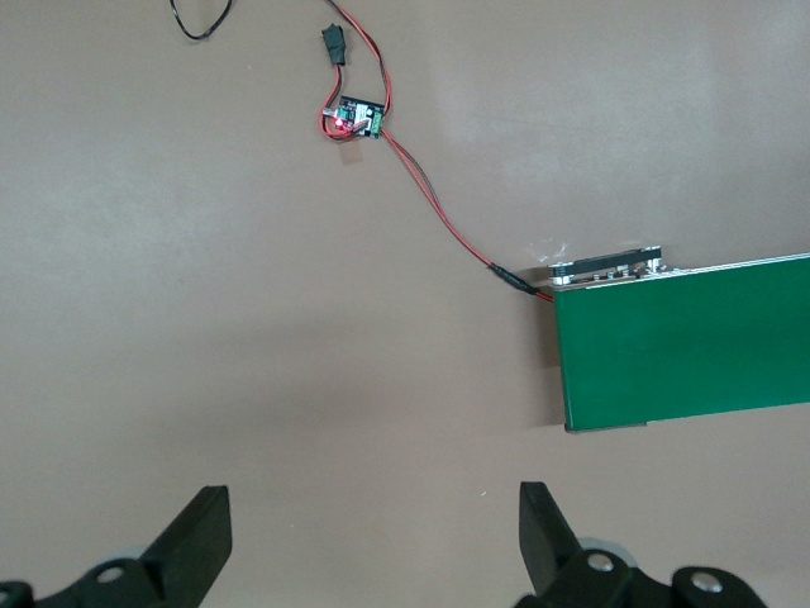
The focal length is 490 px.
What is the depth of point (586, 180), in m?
0.533
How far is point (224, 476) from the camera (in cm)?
62.3
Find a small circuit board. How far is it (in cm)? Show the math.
Position in the image: (356, 114)
Edge pixels: (335, 112), (382, 123)
Size in the image = sqrt((382 - 335)**2 + (123 - 112)**2) = 48 px
Actual size ~ 5.2 cm
Distance = focal length * actual size / size in the image = 490 * 5.2 / 48 = 53.1 cm
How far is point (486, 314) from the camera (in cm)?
56.6
